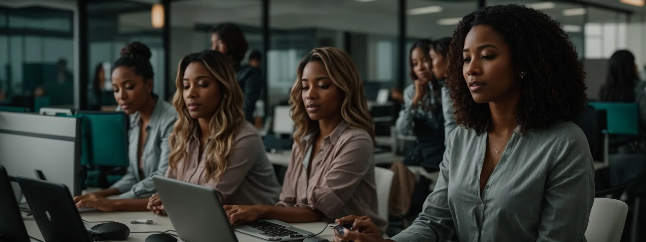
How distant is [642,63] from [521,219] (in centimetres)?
903

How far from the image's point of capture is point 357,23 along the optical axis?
8.71 metres

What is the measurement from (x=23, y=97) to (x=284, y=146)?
150 inches

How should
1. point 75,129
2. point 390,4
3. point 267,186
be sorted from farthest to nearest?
point 390,4 → point 267,186 → point 75,129

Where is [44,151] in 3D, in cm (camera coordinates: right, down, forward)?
(-110, 12, 234)

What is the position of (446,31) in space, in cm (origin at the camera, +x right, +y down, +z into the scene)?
(154, -112, 741)

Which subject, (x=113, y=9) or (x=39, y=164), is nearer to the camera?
(x=39, y=164)

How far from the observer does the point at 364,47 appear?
861 cm

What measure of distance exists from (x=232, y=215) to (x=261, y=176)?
63 centimetres

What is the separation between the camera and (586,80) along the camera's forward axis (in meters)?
7.07

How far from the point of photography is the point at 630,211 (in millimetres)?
4926

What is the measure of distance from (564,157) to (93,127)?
214cm

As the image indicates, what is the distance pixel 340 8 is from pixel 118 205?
6797 mm

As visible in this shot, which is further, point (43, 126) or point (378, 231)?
point (43, 126)

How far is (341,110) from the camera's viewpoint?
2.33 meters

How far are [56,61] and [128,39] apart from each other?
1.07 m

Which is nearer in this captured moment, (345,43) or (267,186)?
(267,186)

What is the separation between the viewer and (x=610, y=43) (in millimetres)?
9328

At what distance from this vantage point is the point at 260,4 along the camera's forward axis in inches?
366

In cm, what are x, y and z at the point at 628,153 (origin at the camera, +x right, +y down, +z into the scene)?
(241, 26, 469)

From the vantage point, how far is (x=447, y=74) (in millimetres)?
1790

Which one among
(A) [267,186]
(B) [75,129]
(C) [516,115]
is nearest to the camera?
(C) [516,115]

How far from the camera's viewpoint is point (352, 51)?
8773mm
